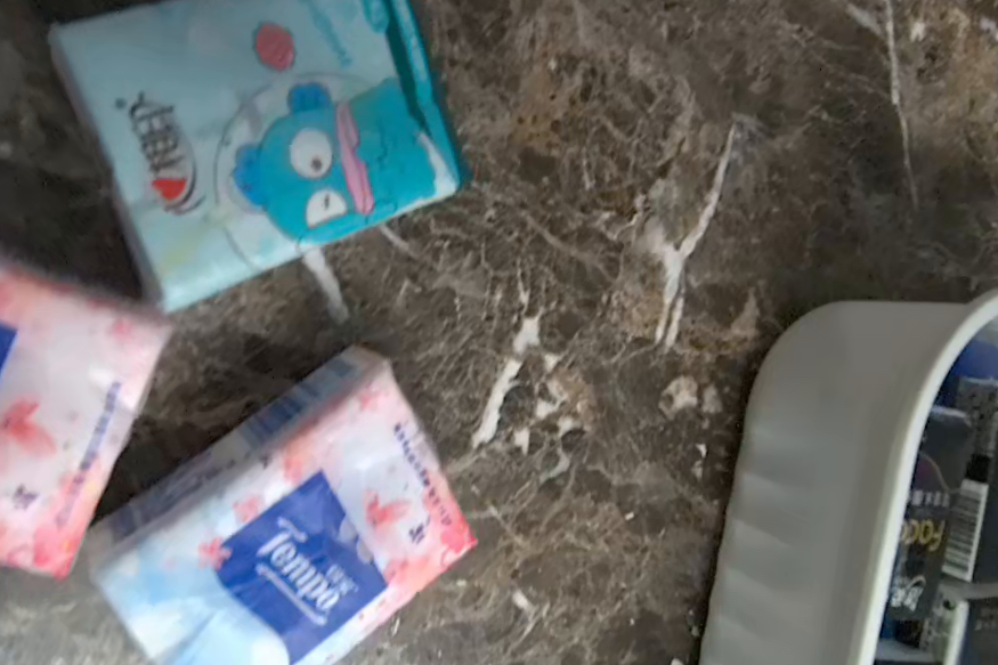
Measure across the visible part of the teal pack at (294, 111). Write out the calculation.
Physical size ~ 6.9 cm
Endpoints: (110, 171), (431, 67)
Size in the image = sqrt((431 - 110)**2 + (171 - 67)**2) = 337 px
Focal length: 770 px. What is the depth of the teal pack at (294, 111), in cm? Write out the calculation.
Distance from the camera = focal length * physical size / size in the image = 770 * 6.9 / 337 = 15.8 cm
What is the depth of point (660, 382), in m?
0.251
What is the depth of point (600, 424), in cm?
24.2
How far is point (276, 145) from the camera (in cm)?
15.3
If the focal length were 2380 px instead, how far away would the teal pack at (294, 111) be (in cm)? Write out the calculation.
Distance from the camera = focal length * physical size / size in the image = 2380 * 6.9 / 337 = 48.7 cm
